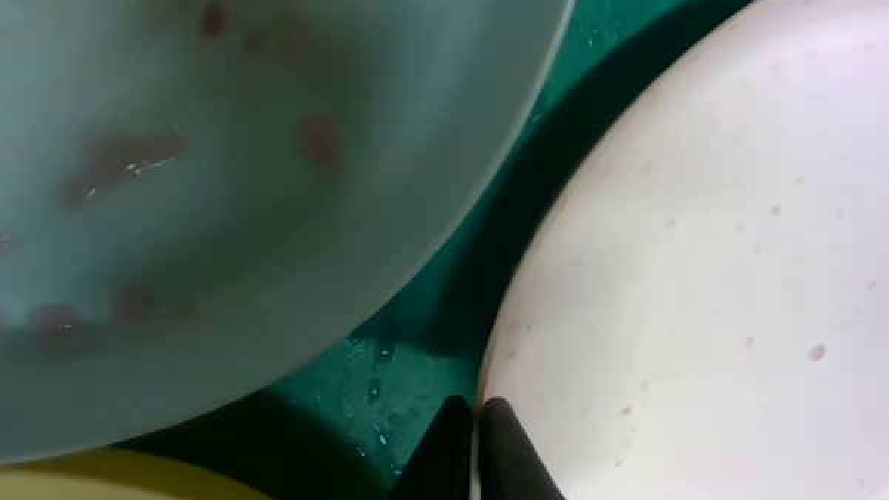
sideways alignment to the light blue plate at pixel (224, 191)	4 cm to the left
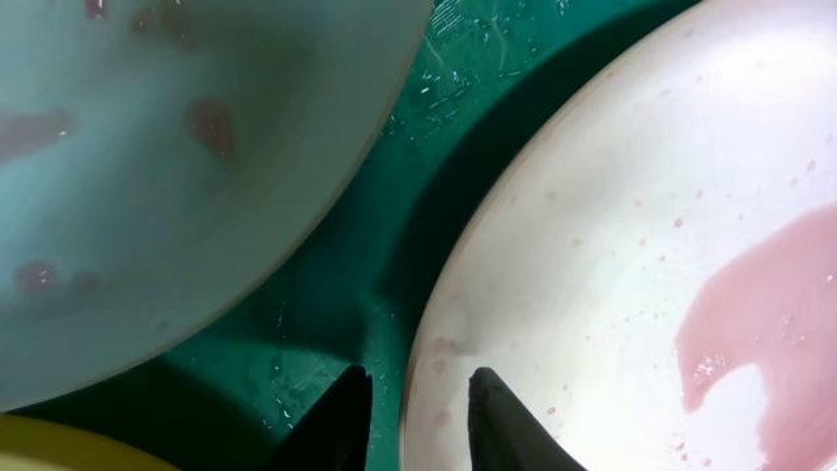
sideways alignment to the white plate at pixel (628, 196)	5 cm to the right
